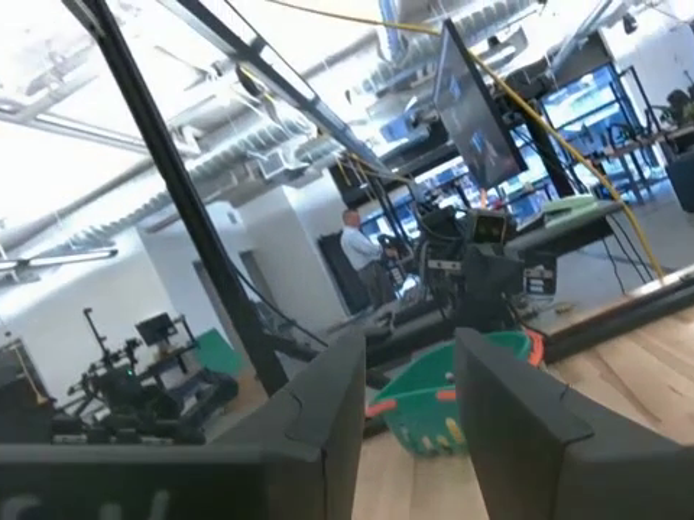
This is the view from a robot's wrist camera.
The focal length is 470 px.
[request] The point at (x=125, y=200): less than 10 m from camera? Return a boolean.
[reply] True
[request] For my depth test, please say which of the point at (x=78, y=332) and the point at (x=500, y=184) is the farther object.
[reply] The point at (x=78, y=332).
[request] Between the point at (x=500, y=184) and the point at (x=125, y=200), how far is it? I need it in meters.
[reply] 4.94 m.
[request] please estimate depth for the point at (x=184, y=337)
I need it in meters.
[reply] 5.58 m.
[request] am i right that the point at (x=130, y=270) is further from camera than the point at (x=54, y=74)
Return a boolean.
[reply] True
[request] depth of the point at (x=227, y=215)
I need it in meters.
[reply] 5.83 m.
